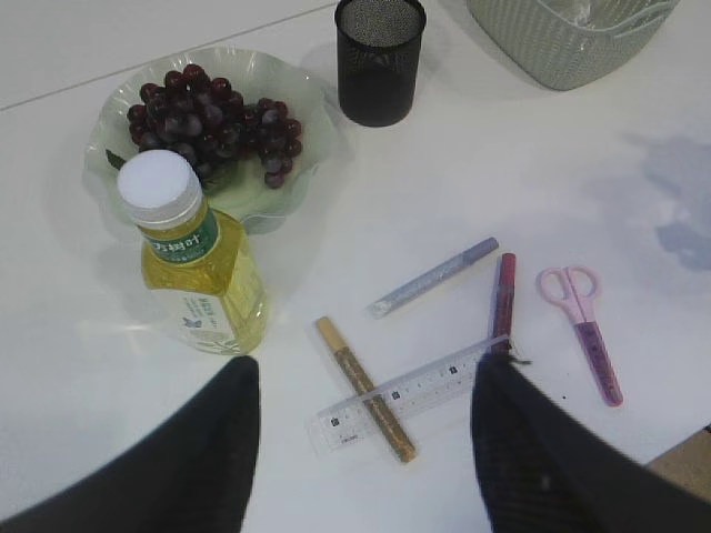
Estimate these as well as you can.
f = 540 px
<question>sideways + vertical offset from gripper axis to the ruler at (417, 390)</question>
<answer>It's 4.4 cm right and 19.0 cm down.</answer>
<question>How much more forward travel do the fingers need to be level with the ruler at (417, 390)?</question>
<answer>26.4 cm in the pointing direction.</answer>
